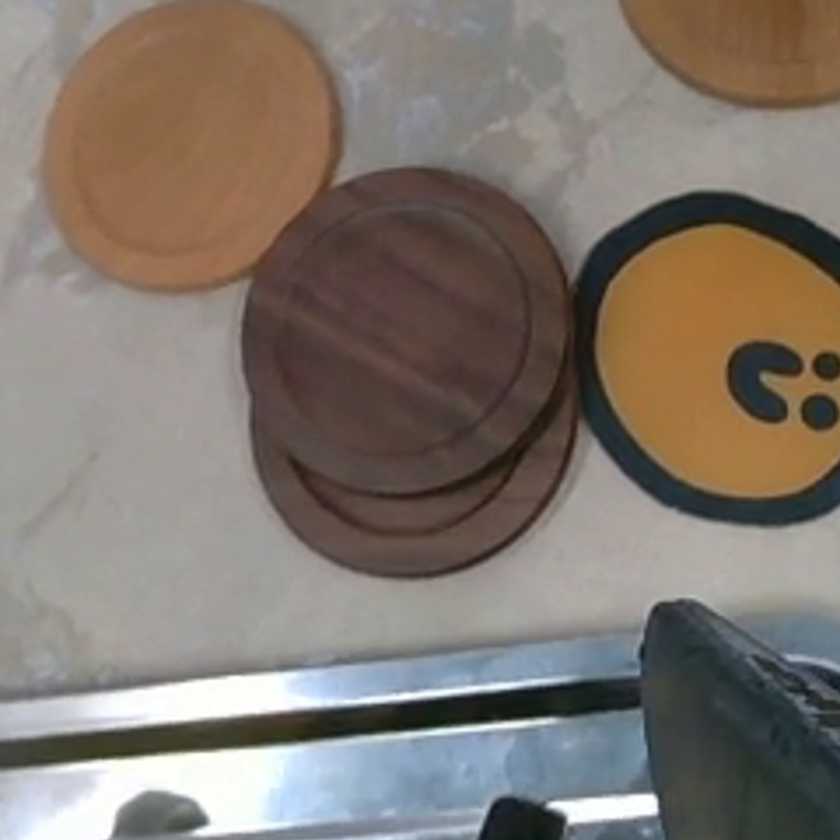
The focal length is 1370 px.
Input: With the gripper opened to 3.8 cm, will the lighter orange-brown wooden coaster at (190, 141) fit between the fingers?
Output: No.
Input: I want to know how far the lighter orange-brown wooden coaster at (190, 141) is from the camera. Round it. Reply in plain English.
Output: Its depth is about 40 cm.
